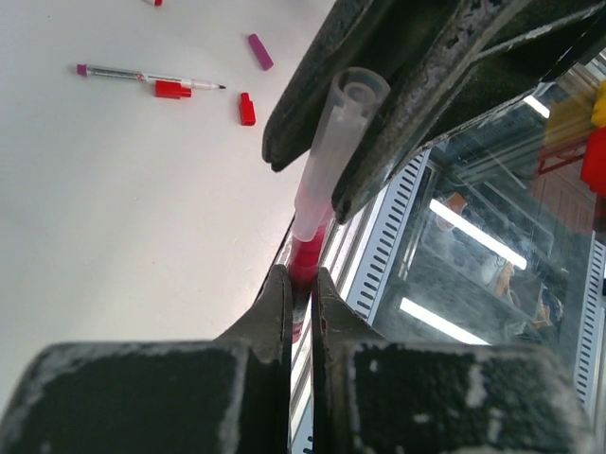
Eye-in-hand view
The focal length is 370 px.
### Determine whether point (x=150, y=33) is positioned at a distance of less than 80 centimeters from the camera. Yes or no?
Yes.

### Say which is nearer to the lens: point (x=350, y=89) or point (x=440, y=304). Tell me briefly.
Looking at point (x=350, y=89) and point (x=440, y=304), what sits nearer the lens is point (x=350, y=89).

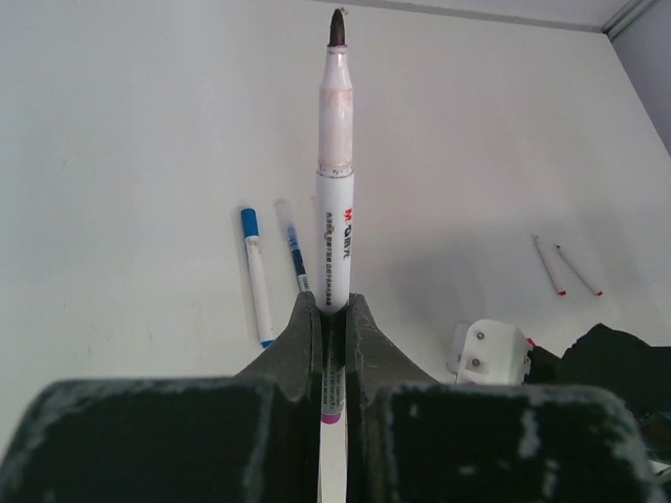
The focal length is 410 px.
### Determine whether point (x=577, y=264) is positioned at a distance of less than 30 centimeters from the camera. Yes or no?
No.

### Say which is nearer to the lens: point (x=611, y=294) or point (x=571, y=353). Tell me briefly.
Looking at point (x=611, y=294) and point (x=571, y=353), what sits nearer the lens is point (x=571, y=353).

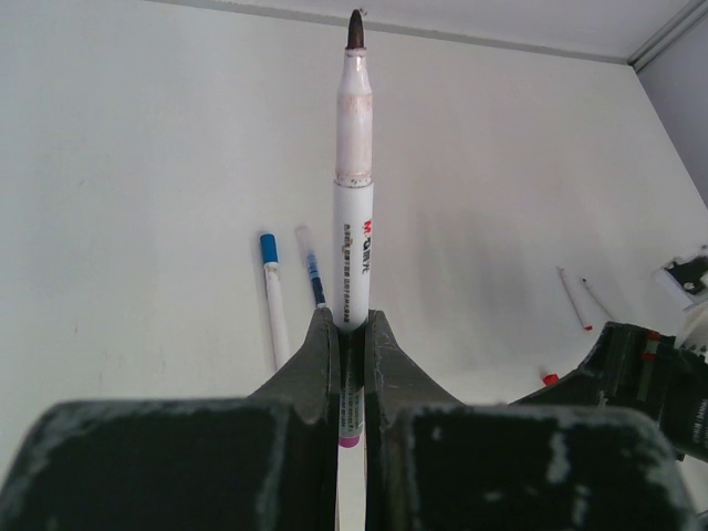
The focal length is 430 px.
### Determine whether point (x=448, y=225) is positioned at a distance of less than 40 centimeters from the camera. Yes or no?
No.

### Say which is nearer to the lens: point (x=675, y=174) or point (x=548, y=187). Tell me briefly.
Looking at point (x=675, y=174) and point (x=548, y=187), what sits nearer the lens is point (x=548, y=187).

